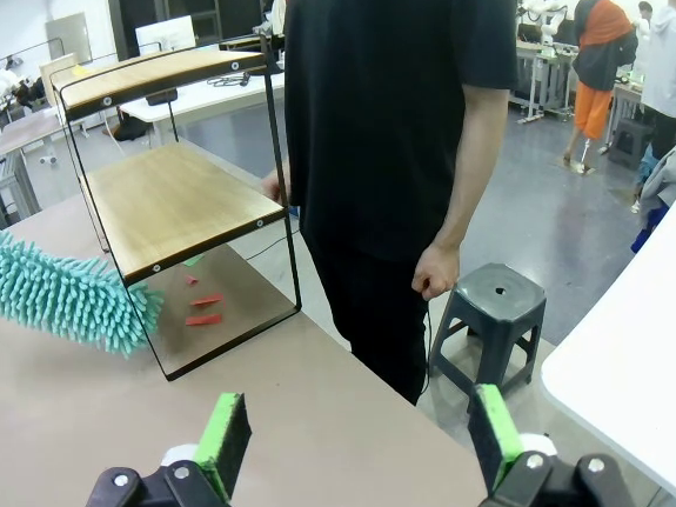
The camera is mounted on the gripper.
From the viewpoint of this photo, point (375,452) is 40 centimetres away.
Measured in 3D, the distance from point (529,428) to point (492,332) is 39 centimetres.
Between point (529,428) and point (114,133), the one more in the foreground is point (529,428).
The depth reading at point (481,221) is 239 centimetres.
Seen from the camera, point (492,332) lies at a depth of 117 centimetres.
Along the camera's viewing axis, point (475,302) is 122 centimetres out.
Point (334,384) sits 48 centimetres from the camera.
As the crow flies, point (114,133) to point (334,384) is 517 centimetres.
